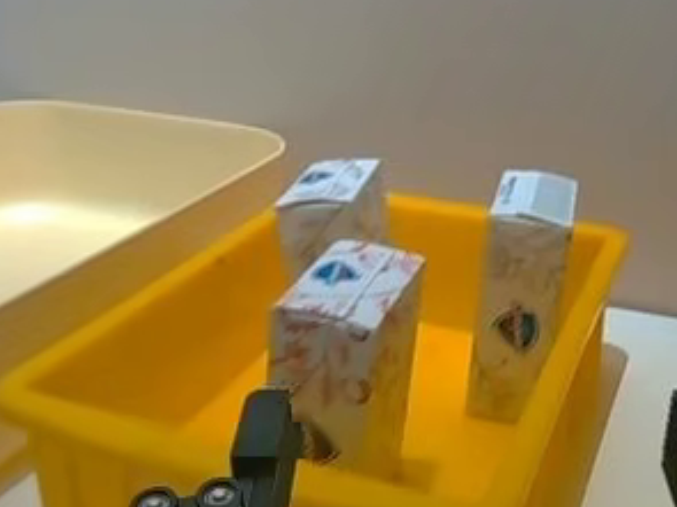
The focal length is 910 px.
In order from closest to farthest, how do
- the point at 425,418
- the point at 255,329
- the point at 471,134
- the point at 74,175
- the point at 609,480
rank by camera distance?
the point at 609,480 < the point at 425,418 < the point at 255,329 < the point at 471,134 < the point at 74,175

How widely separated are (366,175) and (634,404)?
0.170 meters

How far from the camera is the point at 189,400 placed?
411 mm

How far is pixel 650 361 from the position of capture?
0.461 metres

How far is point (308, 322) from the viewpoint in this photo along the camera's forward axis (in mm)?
286

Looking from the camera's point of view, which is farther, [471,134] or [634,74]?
[471,134]

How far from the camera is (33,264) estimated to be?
0.588 meters

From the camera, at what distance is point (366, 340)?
0.281m

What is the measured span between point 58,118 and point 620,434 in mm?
439

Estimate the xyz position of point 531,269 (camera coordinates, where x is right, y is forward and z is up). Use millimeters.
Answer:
(80, 369, -7)

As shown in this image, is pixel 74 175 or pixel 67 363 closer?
pixel 67 363

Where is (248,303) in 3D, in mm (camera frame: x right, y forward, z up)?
(-43, 446, -25)

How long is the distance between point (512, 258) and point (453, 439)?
0.086 meters

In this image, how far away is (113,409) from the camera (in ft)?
1.180

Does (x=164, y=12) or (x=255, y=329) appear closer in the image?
(x=255, y=329)

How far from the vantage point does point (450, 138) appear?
530mm

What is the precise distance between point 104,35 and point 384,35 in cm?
20.4

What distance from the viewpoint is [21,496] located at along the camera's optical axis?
370mm

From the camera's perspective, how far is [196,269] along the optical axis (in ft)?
1.315

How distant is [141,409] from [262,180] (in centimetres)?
18.0

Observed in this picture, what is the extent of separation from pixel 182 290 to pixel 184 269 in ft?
0.038

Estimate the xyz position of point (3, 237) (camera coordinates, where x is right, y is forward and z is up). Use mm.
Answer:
(-222, 623, 11)

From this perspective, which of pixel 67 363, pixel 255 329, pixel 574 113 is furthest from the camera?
pixel 574 113
